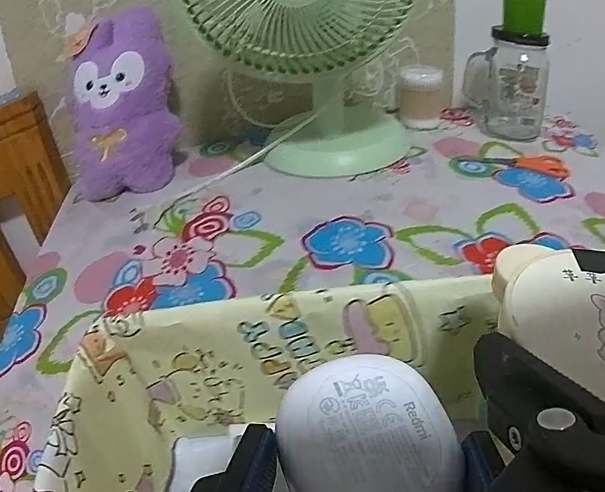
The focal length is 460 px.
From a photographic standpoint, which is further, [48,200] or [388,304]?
[48,200]

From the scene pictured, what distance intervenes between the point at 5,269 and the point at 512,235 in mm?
686

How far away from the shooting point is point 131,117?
474 mm

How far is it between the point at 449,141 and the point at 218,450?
17.40 inches

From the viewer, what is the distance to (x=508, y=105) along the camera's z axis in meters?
0.500

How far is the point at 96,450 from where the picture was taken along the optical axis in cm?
15.9

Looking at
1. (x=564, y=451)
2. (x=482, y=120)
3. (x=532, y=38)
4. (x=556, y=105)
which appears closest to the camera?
(x=564, y=451)

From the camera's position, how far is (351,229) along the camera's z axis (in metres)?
0.390

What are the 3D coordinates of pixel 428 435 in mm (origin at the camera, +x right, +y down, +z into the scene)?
(29, 44, 98)

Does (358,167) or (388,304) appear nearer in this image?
(388,304)

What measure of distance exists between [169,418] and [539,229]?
332 mm

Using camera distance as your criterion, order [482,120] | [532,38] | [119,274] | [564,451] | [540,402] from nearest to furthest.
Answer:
[564,451]
[540,402]
[119,274]
[532,38]
[482,120]

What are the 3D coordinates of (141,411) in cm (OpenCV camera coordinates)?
(-7.9, 7.5, 20.0)

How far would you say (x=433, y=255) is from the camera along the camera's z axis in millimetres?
345

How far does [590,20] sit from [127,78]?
0.670 metres

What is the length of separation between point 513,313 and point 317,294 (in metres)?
0.090

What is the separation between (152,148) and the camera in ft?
1.620

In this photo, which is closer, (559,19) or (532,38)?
(532,38)

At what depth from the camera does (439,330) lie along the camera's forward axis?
0.619ft

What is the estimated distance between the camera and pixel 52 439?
140 millimetres

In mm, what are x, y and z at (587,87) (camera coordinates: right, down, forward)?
(463, -290, 637)

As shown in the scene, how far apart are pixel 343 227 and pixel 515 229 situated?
15.1 centimetres

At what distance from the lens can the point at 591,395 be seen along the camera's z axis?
72 mm
